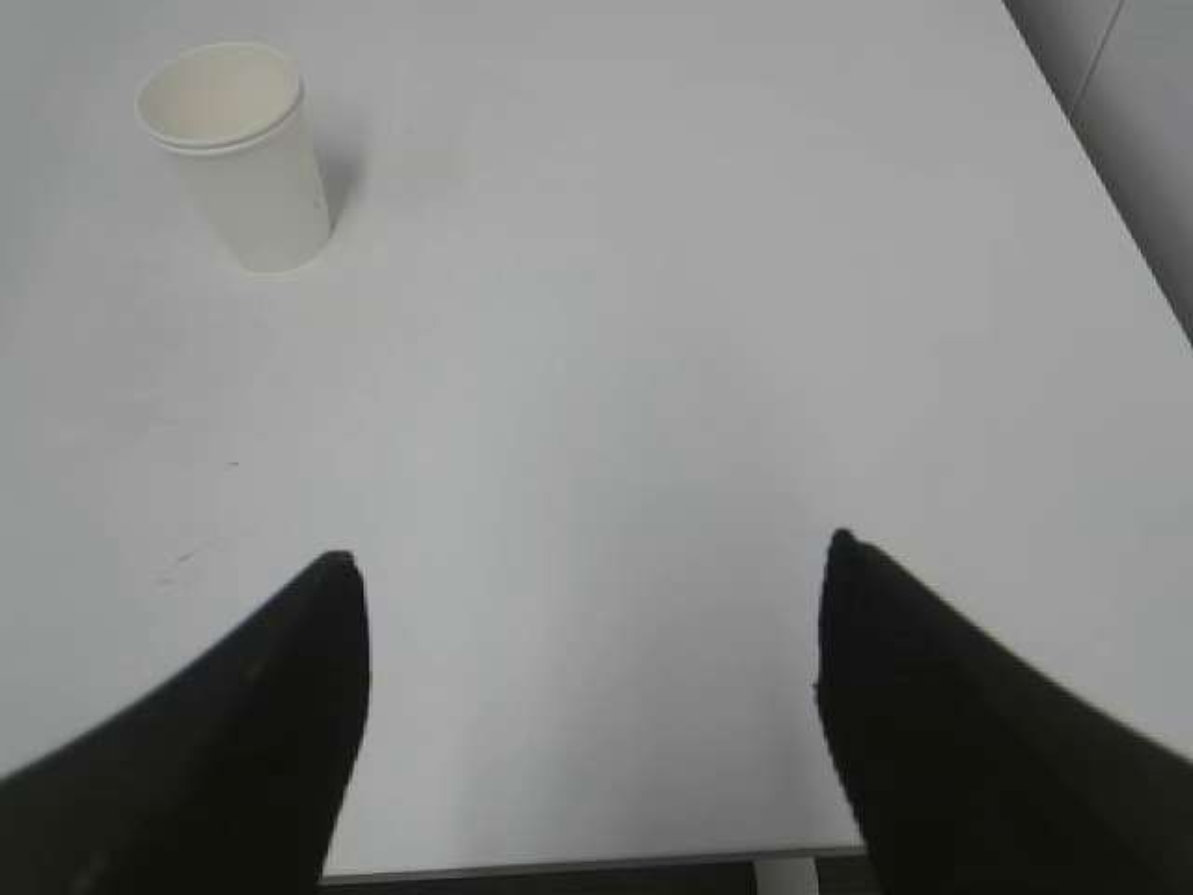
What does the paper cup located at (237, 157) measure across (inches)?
2.3 in
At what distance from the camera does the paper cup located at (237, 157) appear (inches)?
15.8 in
